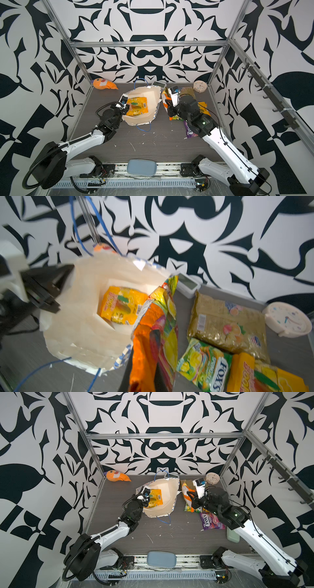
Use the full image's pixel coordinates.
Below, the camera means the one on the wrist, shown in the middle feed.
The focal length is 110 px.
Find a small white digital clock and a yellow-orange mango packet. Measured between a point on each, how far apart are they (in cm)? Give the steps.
Small white digital clock: at (188, 284), depth ≈ 51.8 cm
Yellow-orange mango packet: at (122, 306), depth ≈ 45.6 cm
Offset in the image plane ≈ 30.9 cm
Depth offset = 51.8 − 45.6 = 6.2 cm
Distance = √(offset in the image plane² + depth offset²) = √(30.9² + 6.2²) = 31.5 cm
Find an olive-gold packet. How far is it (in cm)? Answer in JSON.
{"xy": [226, 321], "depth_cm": 38.6}
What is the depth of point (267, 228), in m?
0.36
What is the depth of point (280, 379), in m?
0.29
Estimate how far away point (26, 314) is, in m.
0.22
